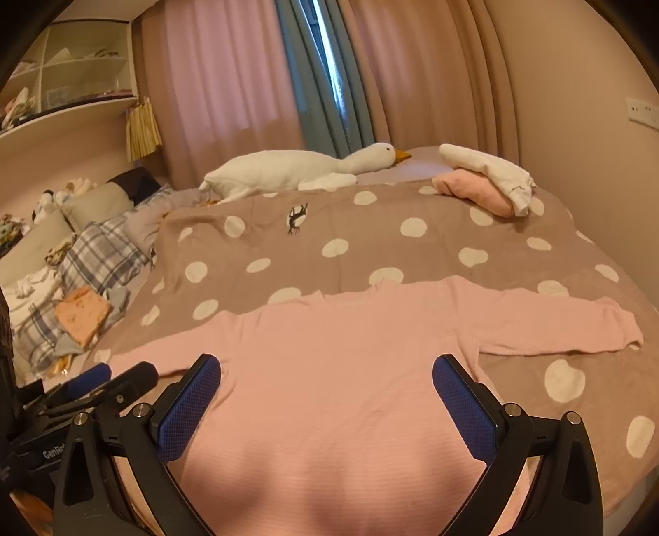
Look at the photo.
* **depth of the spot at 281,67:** 104.4 centimeters
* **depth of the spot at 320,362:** 34.0 centimeters
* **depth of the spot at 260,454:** 23.3 centimeters
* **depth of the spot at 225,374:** 35.2 centimeters
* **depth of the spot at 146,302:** 63.5 centimeters
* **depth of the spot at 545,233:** 46.5 centimeters
